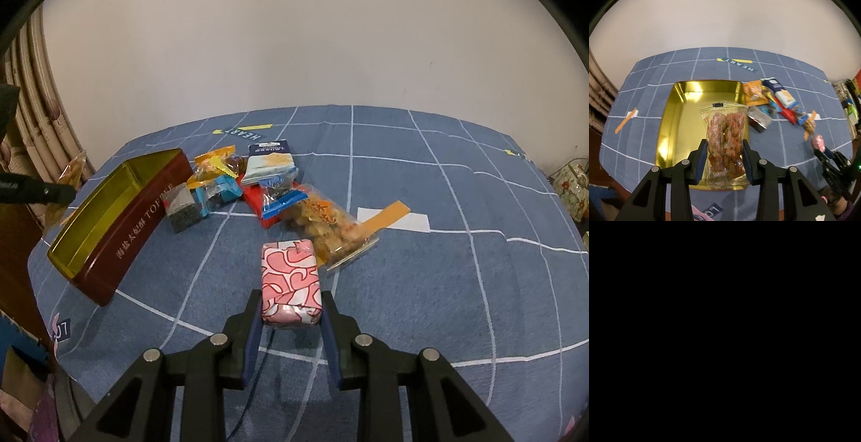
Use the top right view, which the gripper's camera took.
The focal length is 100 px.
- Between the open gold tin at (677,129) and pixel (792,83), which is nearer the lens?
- The open gold tin at (677,129)
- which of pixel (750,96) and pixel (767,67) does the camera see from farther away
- Pixel (767,67)
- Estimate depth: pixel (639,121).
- 0.238 m
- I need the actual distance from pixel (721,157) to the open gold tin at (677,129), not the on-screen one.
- 0.172 m
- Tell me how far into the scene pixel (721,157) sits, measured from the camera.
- 0.107 m
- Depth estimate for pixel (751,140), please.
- 0.233 m
